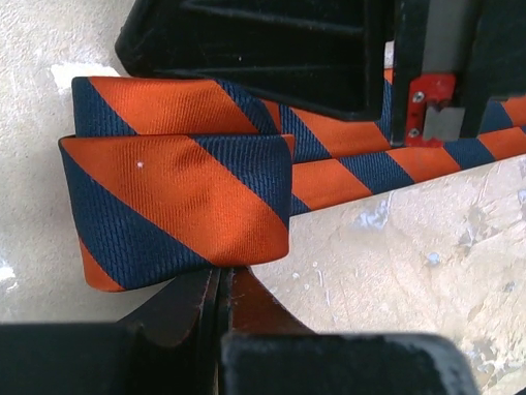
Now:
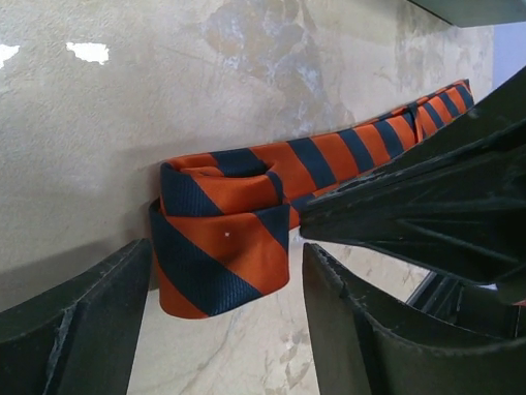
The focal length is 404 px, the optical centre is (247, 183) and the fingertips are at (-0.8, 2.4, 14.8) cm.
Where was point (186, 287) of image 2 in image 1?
[94, 245]
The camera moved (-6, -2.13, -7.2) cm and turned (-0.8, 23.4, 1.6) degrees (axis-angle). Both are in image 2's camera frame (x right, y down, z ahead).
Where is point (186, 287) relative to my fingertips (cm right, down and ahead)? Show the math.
Match in image 1: (94, 245)
Lens distortion: small
With the camera's turn undone = (94, 245) rotated by (0.8, -23.4, -1.6) degrees = (-142, 265)
Shift in x = -142 - 186 = -328 px
Pixels from centre = -142 - 247 = -389 px
Depth = (focal length × move right - pixels from centre × move ahead) / shift = (404 × (-6) - (-389) × (-7.2)) / (-328) = (-2424 - 2800.8) / (-328) = -5224.8 / (-328) = 15.9 cm
Right of the camera = (x - centre x) × depth / focal length = (186 - 247) × 15.9 / 404 = -2.4 cm
Down from the camera = (y - centre y) × depth / focal length = (287 - 183) × 15.9 / 404 = 4.1 cm
Offset = (right, down, depth) - fingertips = (-2.4, 4.1, 15.9) - (-0.8, 2.4, 14.8) = (-1.6, 1.7, 1.1) cm
Between the fingers? no
